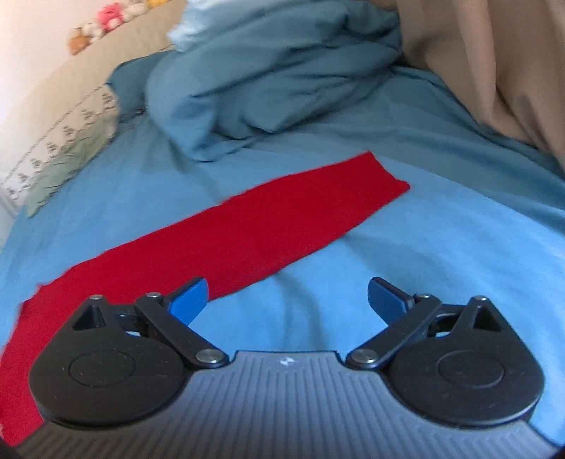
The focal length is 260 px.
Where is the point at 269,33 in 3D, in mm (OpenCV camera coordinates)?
(-32, -361, 369)

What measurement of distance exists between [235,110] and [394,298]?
383 mm

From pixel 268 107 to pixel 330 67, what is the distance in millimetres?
144

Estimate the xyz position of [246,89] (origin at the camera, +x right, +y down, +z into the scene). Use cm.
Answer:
(-6.7, -23.3, 37.4)

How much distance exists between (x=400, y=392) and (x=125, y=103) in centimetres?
147.7

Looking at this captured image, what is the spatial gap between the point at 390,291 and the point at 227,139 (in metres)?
0.39

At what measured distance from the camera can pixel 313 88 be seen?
0.40 metres

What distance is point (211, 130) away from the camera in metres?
0.40

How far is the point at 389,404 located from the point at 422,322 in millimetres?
37

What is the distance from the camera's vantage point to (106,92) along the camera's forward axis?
1.02 metres

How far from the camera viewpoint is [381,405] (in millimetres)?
44

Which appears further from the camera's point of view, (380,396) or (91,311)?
(91,311)

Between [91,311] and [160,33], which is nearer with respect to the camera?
[91,311]

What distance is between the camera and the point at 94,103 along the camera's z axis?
39.70 inches

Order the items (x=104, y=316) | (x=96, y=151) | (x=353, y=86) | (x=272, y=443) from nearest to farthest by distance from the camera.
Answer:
(x=272, y=443) < (x=104, y=316) < (x=353, y=86) < (x=96, y=151)

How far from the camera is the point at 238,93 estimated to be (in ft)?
1.23

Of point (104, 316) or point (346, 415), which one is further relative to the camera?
point (104, 316)

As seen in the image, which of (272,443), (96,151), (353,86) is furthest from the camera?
(96,151)

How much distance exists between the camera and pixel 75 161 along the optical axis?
85.2 cm

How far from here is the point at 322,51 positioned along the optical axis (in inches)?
15.45

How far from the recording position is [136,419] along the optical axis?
0.04m

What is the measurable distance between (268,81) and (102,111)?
1.26 meters

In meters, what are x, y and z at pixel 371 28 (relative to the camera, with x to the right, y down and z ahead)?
(0.169, -0.416, 0.388)
